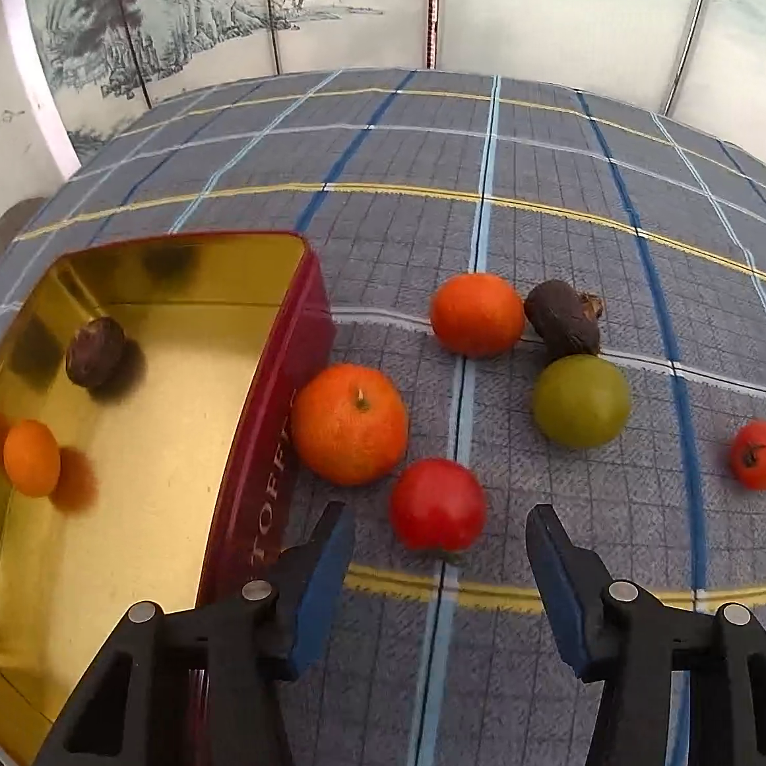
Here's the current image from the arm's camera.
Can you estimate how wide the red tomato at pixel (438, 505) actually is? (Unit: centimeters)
Close to 3.0 centimetres.

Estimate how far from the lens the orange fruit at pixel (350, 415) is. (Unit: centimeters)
Depth: 12.2 centimetres.

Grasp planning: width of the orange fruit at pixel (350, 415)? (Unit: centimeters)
3.8 centimetres or so.

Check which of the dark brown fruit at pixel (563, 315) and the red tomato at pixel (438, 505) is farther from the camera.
The dark brown fruit is the more distant one.

